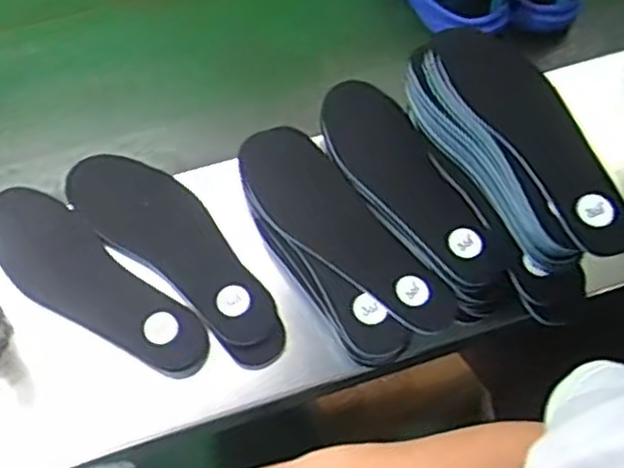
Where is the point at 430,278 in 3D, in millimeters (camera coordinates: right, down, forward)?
(102, 38, 651)

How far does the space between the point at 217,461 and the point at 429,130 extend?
0.66m

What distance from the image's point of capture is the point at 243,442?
1.11 meters

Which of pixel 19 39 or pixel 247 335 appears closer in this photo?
pixel 247 335

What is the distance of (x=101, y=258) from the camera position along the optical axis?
0.67 m

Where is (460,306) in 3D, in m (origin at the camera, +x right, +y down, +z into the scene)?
(0.128, 0.063, 0.652)

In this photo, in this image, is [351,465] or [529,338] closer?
[351,465]

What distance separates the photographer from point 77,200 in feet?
2.26

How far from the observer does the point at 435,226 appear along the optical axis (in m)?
0.65

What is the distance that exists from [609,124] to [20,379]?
2.283 feet

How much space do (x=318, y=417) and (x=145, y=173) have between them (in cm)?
54.3

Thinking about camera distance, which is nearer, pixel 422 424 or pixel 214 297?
pixel 214 297

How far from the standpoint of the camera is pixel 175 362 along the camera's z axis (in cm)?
64.2

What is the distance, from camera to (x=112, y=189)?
691mm

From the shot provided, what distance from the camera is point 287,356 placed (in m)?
0.68

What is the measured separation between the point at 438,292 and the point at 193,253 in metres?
0.22

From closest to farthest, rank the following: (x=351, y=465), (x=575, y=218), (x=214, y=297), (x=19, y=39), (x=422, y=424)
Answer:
(x=351, y=465)
(x=575, y=218)
(x=214, y=297)
(x=19, y=39)
(x=422, y=424)

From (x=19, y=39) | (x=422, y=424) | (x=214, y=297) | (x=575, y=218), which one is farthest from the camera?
(x=422, y=424)

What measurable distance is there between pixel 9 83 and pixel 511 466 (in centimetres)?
62.3

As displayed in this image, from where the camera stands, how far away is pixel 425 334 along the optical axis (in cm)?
62.6

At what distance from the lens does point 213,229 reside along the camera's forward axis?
69.5cm

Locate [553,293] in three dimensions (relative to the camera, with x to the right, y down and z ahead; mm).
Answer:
(205, 51, 647)

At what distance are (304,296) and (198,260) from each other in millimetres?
100
